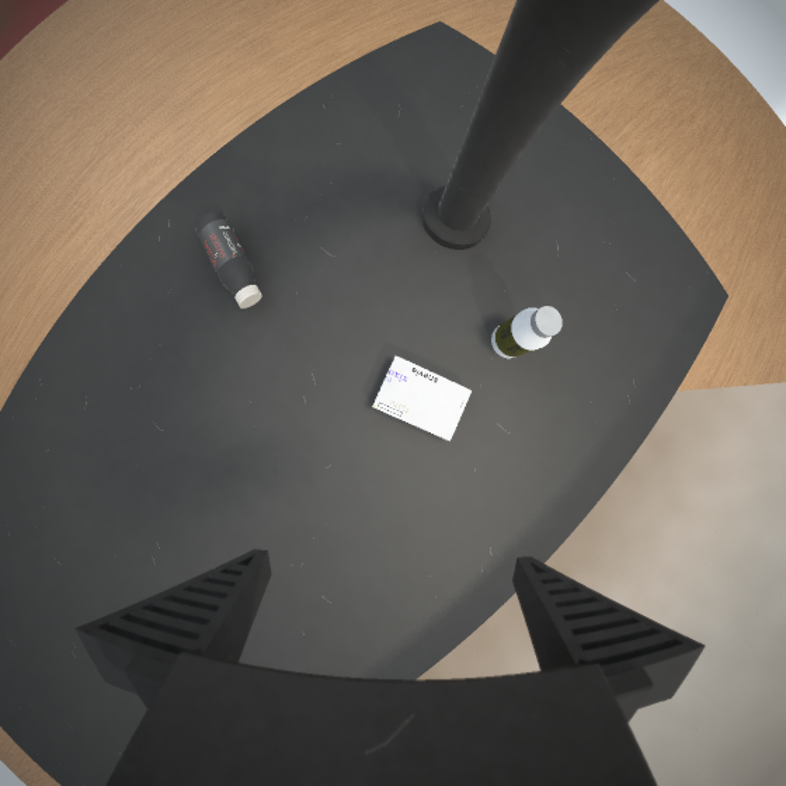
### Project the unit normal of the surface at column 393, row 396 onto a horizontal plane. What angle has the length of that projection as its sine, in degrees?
0

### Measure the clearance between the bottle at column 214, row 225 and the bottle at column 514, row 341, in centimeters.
28.3

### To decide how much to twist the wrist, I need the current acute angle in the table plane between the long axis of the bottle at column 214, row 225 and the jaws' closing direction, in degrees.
57

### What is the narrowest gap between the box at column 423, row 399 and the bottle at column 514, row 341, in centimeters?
6.4

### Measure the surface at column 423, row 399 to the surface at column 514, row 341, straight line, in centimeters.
11.9

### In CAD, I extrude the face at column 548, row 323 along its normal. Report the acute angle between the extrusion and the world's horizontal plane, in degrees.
89

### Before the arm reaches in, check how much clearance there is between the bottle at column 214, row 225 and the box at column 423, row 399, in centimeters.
17.4

